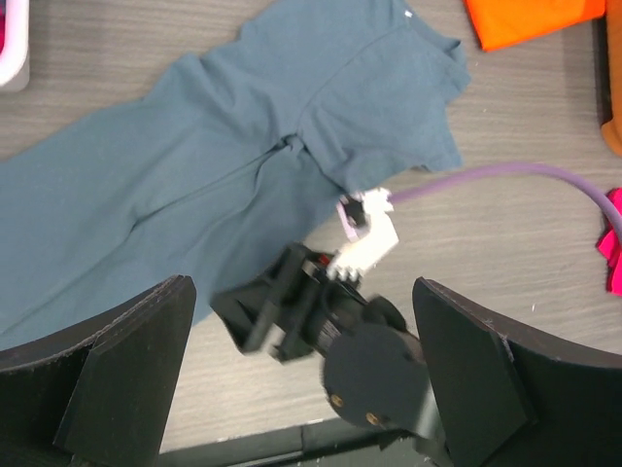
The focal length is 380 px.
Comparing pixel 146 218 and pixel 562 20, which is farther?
pixel 562 20

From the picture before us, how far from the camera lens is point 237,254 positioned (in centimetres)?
41.3

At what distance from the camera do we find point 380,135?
18.41 inches

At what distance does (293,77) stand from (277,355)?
0.307 m

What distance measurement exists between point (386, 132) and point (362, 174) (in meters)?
0.078

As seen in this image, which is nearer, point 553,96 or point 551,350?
point 551,350

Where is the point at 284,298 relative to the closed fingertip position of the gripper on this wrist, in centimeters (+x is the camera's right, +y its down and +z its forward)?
(-1.8, 3.1, 15.2)

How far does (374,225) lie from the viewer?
29.8 cm

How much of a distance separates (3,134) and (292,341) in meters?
0.331

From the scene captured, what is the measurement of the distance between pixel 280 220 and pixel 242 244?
5.0 centimetres

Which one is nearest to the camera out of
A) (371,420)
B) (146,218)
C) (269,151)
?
(371,420)

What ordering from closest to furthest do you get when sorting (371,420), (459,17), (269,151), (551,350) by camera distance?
1. (551,350)
2. (371,420)
3. (269,151)
4. (459,17)

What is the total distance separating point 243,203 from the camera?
417 millimetres

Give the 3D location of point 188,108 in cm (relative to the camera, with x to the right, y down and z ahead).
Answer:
(-13.1, -13.5, 40.3)

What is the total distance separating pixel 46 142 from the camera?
0.364 metres

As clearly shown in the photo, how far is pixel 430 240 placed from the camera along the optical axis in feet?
1.586

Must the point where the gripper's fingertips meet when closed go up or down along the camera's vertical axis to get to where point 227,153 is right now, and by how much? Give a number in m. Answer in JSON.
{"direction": "up", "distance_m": 0.108}

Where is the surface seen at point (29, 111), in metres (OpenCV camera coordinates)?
(-0.270, -0.119, 0.361)

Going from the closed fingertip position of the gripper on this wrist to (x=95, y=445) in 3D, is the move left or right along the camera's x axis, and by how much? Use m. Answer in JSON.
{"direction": "left", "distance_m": 0.042}

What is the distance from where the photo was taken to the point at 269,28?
1.411 feet

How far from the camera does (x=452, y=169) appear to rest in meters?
0.498

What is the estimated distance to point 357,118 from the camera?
1.508 ft

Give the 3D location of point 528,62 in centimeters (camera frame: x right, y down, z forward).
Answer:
(31.0, -24.7, 54.1)

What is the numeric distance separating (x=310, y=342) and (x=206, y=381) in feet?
0.536

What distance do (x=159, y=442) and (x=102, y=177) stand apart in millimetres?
331

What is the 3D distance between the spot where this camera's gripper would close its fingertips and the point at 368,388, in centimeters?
9.0
